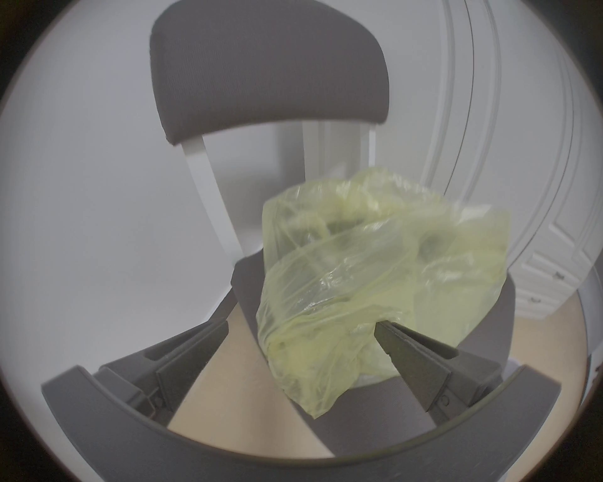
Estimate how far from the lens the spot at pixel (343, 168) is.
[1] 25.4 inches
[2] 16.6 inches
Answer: [2] 16.6 inches
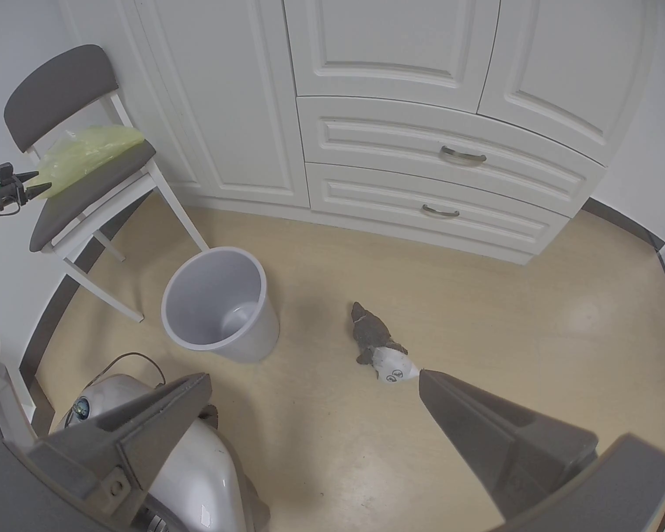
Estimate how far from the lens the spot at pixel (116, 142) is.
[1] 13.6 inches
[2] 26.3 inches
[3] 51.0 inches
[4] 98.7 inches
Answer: [1] 13.6 inches
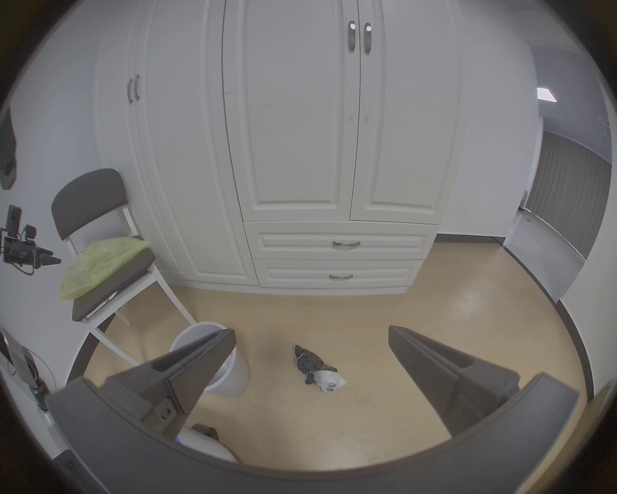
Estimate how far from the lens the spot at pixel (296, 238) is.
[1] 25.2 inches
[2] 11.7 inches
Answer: [1] 25.2 inches
